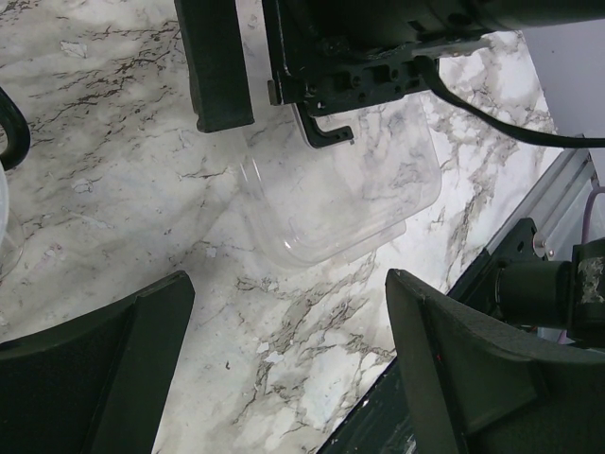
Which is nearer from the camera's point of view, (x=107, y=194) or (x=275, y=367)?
(x=107, y=194)

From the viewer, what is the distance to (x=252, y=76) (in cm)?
23.9

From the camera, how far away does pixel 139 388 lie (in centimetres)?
10.2

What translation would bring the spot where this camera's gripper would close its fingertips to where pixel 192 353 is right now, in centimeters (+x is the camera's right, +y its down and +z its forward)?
(-5.6, 4.9, 5.5)

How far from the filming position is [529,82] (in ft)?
1.51

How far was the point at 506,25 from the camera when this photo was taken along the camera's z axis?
3.52 inches

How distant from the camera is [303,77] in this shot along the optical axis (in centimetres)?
13.0

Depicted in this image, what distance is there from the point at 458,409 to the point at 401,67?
0.13 meters

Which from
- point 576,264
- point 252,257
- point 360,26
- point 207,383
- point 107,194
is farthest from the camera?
point 576,264

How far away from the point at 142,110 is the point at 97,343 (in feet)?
0.51

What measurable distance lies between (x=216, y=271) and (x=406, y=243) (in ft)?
0.54

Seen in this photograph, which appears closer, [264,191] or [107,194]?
[107,194]

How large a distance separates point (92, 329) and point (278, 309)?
0.16m

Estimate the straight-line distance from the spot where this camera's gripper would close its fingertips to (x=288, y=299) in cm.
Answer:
9.6

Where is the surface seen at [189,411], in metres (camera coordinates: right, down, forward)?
(-0.064, 0.098, 0.201)

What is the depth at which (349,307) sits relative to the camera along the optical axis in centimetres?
27.0

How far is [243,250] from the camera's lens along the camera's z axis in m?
0.23

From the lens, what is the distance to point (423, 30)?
104 millimetres

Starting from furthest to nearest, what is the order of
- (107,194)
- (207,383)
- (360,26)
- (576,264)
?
1. (576,264)
2. (207,383)
3. (107,194)
4. (360,26)

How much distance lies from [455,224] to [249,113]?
0.866 ft

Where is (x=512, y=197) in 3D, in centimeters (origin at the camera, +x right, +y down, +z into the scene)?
(23.3, -3.9, 41.5)

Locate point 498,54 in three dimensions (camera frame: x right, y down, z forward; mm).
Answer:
(222, -204, 422)

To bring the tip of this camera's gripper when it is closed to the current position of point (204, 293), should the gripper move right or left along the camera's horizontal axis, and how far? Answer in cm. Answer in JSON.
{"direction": "left", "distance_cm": 5.1}

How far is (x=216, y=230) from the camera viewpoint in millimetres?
217

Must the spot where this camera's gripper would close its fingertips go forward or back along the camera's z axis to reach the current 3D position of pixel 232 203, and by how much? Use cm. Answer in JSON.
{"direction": "forward", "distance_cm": 7.5}

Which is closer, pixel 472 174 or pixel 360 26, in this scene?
pixel 360 26

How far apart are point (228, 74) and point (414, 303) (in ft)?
0.34
